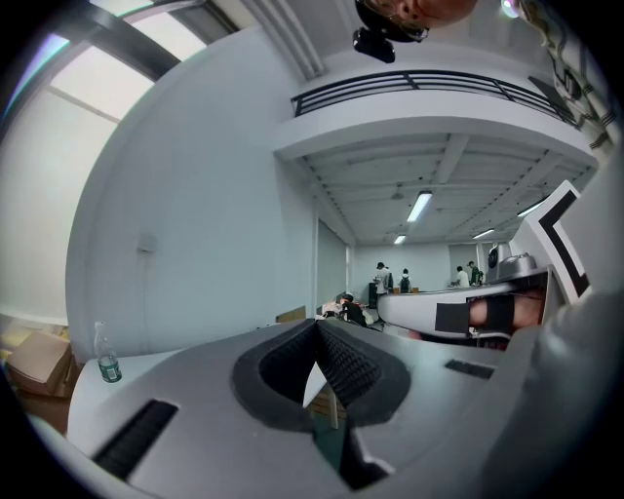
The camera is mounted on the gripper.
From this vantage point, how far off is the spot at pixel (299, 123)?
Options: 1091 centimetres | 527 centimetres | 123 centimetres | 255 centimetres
123 centimetres
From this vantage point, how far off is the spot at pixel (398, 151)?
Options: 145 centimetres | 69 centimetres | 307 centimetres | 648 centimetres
145 centimetres
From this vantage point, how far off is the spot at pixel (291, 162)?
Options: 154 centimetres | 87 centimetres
154 centimetres
